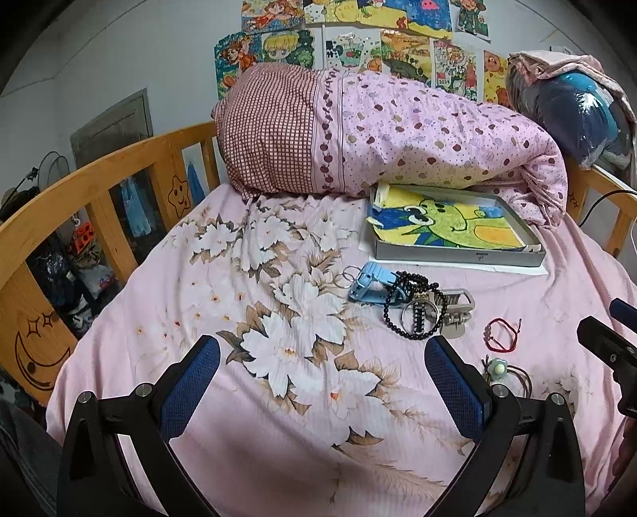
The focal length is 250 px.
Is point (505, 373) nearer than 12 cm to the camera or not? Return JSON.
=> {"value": false}
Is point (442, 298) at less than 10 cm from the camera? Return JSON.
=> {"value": false}
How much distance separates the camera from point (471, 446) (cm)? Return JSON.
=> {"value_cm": 14.7}
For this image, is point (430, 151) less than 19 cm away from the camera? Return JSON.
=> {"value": false}
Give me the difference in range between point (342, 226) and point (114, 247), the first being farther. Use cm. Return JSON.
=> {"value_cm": 17.3}
